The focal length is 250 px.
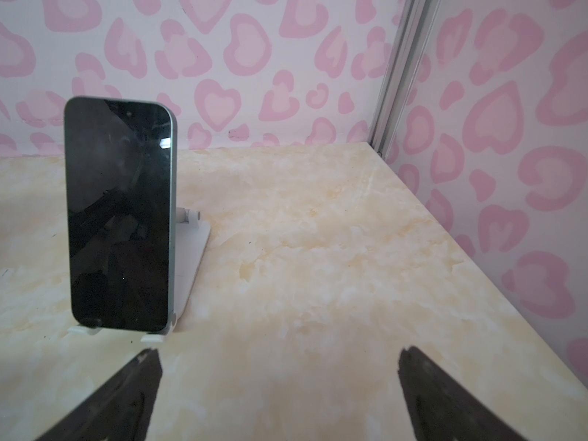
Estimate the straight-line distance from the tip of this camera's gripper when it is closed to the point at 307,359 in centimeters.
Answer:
10.7

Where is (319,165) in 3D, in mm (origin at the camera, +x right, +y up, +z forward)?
(38, 80, 392)

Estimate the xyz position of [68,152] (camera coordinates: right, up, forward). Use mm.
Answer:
(-145, 41, 150)

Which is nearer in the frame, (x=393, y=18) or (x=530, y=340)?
(x=530, y=340)

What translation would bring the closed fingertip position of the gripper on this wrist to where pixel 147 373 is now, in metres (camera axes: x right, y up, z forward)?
(-0.045, 0.000, -0.009)

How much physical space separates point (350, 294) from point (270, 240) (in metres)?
0.097

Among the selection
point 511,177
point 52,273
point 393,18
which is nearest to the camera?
point 52,273

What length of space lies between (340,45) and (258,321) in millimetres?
392

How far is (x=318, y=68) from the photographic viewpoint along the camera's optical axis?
0.400m

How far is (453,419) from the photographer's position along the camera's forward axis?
0.070m

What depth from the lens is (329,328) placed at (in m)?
0.208

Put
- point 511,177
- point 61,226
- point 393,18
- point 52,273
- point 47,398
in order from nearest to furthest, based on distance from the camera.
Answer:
point 47,398, point 52,273, point 61,226, point 511,177, point 393,18

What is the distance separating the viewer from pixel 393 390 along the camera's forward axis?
0.181 metres

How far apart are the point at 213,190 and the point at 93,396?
276 mm

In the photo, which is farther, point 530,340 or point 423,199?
point 423,199

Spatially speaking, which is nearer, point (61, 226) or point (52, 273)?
point (52, 273)

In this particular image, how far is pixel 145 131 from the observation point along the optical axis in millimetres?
151

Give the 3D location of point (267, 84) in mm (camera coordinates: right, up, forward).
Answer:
(-44, 205, 397)

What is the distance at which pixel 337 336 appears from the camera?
0.668 ft

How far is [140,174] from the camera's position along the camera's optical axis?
0.507 ft

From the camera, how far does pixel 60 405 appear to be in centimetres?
15.2

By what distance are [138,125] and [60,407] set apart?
17.8 centimetres

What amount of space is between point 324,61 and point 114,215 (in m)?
0.372

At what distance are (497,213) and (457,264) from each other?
96 millimetres

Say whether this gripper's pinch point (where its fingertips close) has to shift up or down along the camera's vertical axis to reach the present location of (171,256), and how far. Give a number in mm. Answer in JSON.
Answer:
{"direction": "up", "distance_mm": 27}

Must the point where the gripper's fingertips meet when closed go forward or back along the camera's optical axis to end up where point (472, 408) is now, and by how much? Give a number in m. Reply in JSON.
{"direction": "back", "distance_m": 0.026}

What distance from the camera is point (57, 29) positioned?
29.9 centimetres
